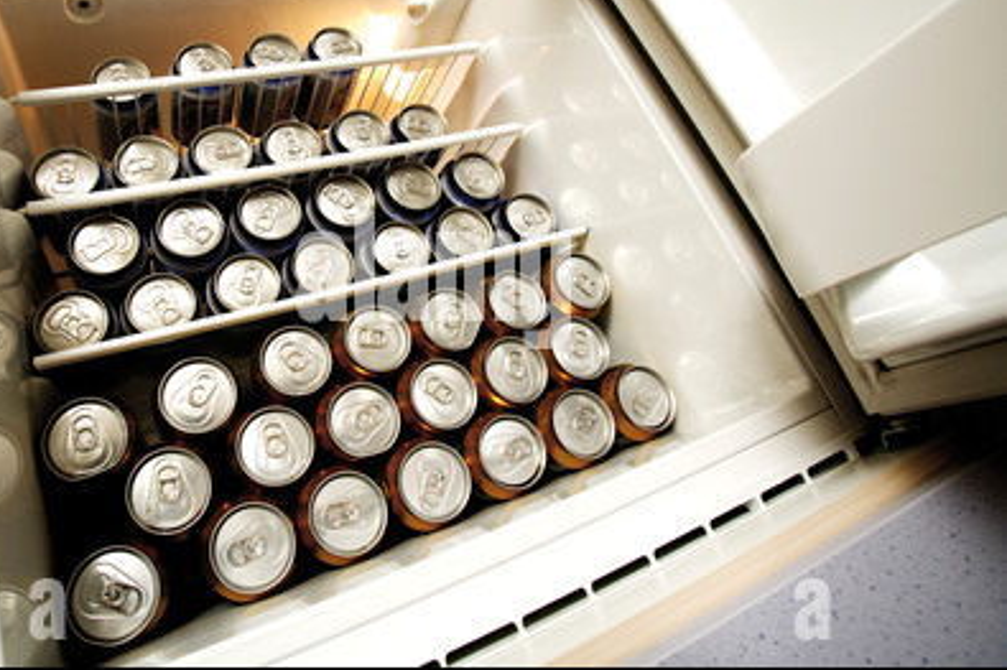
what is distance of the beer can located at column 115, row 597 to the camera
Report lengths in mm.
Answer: 389 millimeters
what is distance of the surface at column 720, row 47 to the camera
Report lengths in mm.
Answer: 440 millimeters
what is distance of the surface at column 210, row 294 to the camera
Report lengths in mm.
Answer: 481 millimeters
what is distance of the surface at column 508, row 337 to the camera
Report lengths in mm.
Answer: 508 millimeters
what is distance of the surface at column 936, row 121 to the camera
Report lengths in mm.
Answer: 307 millimeters
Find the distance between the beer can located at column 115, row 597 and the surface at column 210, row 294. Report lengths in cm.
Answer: 19.2 centimeters
